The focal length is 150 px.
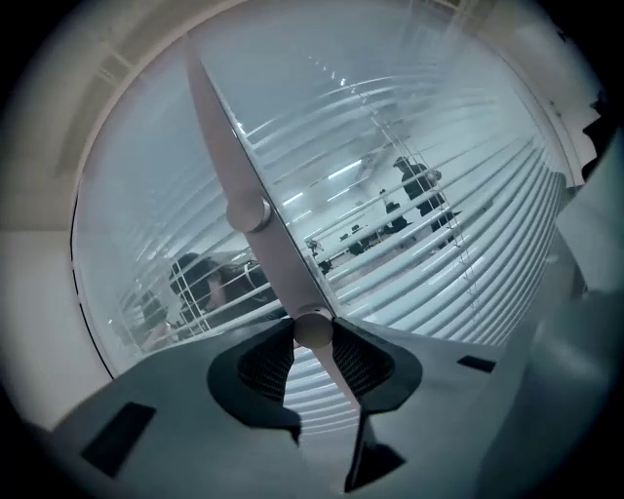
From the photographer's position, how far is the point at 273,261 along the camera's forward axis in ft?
0.37

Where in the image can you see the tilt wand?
(256, 211)

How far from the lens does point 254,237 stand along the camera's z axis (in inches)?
4.43
